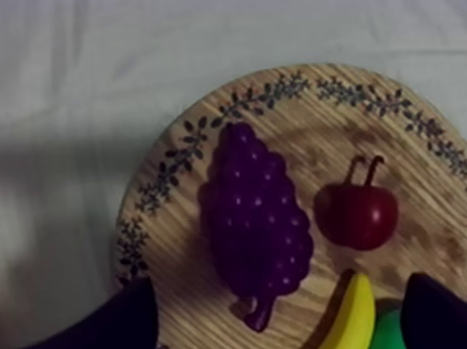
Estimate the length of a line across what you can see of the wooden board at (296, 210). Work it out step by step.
Actual size ~ 19.0 cm
Opposite edges: (255, 73), (326, 309)
Size in pixels = sqrt((326 - 255)**2 + (309 - 73)**2) = 246 px
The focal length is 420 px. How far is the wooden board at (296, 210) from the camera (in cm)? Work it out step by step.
Depth = focal length * actual size / size in pixels = 420 * 19.0 / 246 = 32.4 cm
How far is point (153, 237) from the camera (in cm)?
28.9
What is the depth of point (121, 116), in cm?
29.6
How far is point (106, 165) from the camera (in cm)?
29.3
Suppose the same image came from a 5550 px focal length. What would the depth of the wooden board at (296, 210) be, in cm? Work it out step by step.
Depth = focal length * actual size / size in pixels = 5550 * 19.0 / 246 = 428.7 cm
